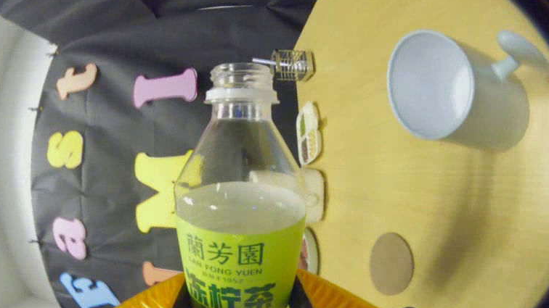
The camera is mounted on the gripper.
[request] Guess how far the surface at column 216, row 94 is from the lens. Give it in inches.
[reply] ~3.8 inches
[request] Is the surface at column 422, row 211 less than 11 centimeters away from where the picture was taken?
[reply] No
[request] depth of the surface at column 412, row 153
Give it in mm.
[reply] ~257 millimeters
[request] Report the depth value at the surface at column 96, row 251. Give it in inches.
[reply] ~28.3 inches
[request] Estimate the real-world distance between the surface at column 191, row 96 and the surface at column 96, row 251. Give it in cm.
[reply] ~88.6 centimeters
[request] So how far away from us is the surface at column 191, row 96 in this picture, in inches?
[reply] ~32.7 inches
